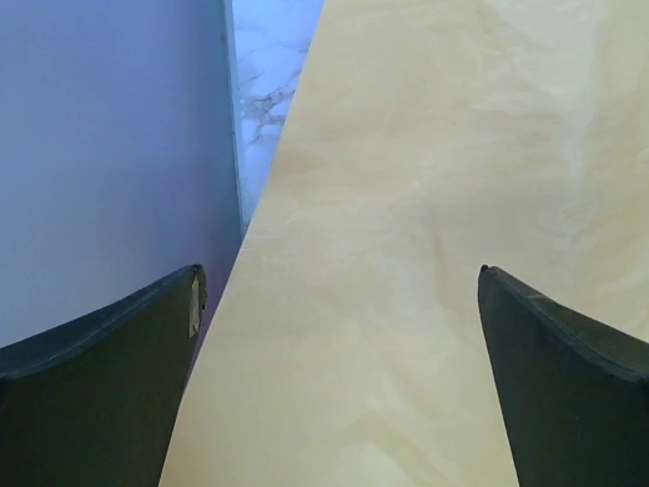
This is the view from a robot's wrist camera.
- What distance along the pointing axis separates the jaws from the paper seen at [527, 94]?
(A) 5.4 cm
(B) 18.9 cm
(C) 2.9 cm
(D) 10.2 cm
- (B) 18.9 cm
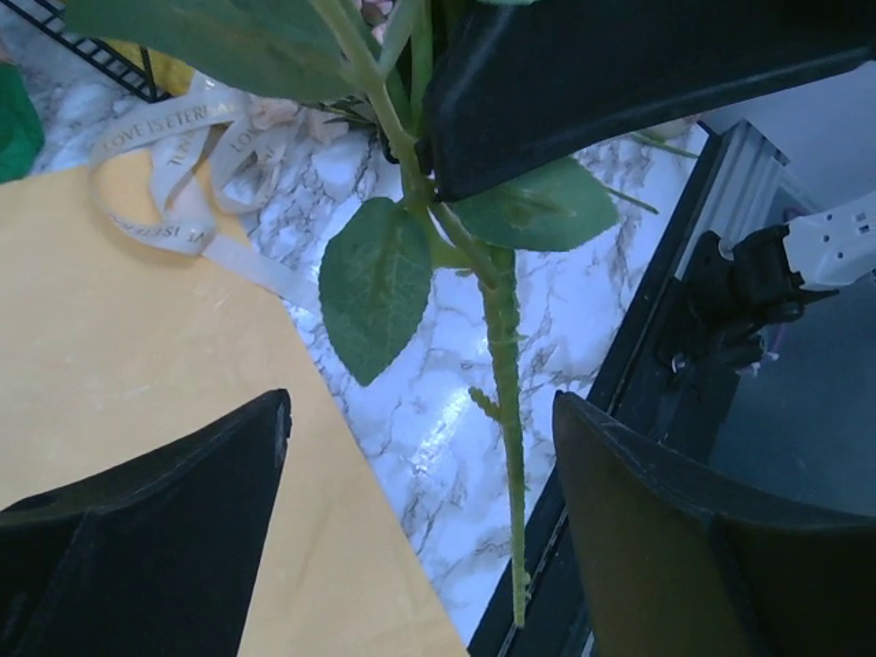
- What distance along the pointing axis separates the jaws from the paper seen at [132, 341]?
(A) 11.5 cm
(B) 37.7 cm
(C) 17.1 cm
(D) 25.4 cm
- (C) 17.1 cm
